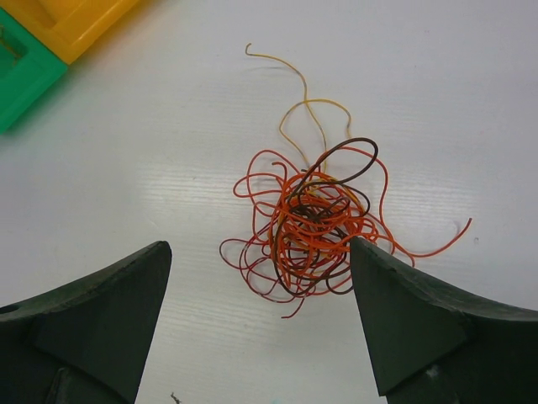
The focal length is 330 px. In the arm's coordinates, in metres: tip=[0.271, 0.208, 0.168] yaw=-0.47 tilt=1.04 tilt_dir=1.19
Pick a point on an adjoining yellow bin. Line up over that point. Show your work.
Adjoining yellow bin: pixel (68, 25)
Going straight down, the gripper lands at: (289, 251)
Error right in the picture ≈ -0.190 m
Error up in the picture ≈ 0.202 m
Picture right, in the arm's axes = (cos(yaw), sin(yaw)) = (cos(-0.47), sin(-0.47)) = (0.892, -0.453)
Picture up, in the arm's axes = (-sin(yaw), cos(yaw)) = (0.453, 0.892)
Move = error right * picture right + error up * picture up = -0.190 * (0.892, -0.453) + 0.202 * (0.453, 0.892) = (-0.078, 0.266) m
New position = tip + move = (0.271, 0.208) + (-0.078, 0.266) = (0.193, 0.474) m
Length of the move = sqrt((-0.078)^2 + 0.266^2) = 0.277 m
Lined up before the move (within 0.02 m)? 0.277 >= 0.02, so no
